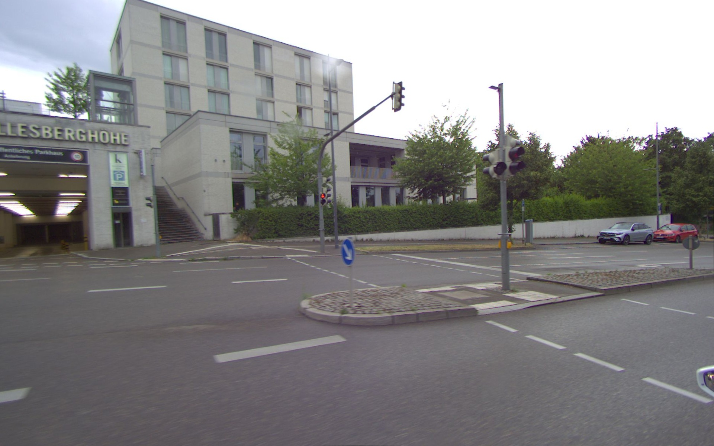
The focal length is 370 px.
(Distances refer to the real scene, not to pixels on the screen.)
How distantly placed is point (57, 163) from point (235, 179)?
1013cm

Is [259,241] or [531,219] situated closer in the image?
[259,241]

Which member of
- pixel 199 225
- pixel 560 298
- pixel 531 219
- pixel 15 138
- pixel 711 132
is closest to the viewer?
pixel 560 298

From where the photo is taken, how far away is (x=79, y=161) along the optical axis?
21.3m

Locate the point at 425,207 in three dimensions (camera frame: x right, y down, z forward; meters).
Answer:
(4.97, -1.31, 27.78)

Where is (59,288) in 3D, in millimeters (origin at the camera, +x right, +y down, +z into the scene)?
(-6376, 1281, 7774)

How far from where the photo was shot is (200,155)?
24.8 m

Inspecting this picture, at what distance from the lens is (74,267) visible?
11829 millimetres

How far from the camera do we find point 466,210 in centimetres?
2977

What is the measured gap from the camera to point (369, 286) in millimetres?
7072

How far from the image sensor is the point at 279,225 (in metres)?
23.3

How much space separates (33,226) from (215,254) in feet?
233

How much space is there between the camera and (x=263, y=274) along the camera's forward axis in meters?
9.84

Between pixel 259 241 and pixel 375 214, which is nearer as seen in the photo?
pixel 259 241

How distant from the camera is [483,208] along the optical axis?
3056cm

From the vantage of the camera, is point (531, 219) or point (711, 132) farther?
point (711, 132)

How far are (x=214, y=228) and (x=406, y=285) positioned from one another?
1875 centimetres

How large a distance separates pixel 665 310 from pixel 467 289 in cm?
323

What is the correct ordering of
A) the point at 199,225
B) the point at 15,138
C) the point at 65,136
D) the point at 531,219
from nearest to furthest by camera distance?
the point at 15,138 < the point at 65,136 < the point at 199,225 < the point at 531,219

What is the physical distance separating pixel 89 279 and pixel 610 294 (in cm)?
1183

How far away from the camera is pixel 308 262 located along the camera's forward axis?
43.0ft

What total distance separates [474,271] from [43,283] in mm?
10811

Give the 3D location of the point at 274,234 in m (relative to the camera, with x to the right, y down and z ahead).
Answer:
(-5.31, 0.53, 22.86)
